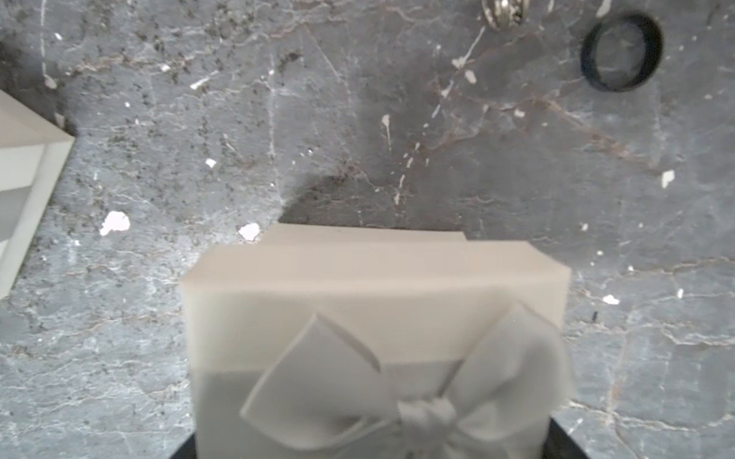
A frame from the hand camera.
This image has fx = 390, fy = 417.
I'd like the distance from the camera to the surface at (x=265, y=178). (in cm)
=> Maybe 14.6 cm.
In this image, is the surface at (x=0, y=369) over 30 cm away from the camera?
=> no
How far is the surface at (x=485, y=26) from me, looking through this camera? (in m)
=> 0.126 m.
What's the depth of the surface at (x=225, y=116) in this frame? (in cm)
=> Approximately 14.0 cm.
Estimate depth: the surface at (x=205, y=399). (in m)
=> 0.068 m.
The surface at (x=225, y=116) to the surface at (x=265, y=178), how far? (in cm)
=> 2.5 cm or so.
